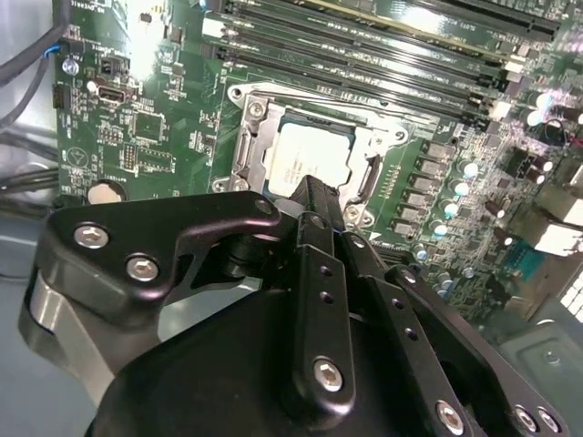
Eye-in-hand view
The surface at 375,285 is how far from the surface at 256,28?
14.5 centimeters

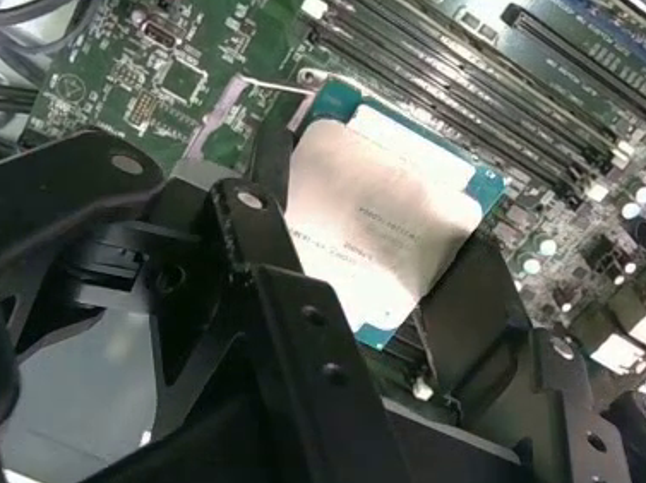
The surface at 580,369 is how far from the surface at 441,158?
5.0 centimeters

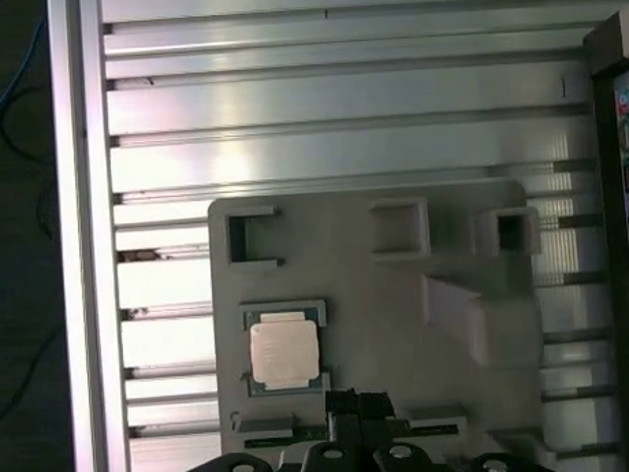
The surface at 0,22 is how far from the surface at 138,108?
105.9 centimeters

